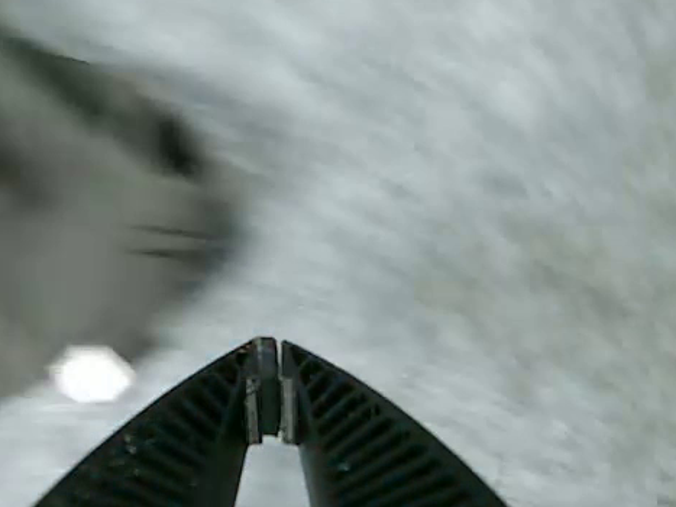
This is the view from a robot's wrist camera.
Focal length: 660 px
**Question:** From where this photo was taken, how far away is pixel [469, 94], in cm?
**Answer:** 16.8 centimetres

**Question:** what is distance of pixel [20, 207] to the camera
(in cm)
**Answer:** 16.4 centimetres

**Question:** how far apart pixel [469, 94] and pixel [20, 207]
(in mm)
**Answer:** 117 millimetres

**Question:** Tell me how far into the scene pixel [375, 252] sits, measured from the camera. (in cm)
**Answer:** 17.5 centimetres

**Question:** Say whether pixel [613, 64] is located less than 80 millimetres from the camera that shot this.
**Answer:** Nope

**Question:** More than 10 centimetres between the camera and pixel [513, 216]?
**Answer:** Yep

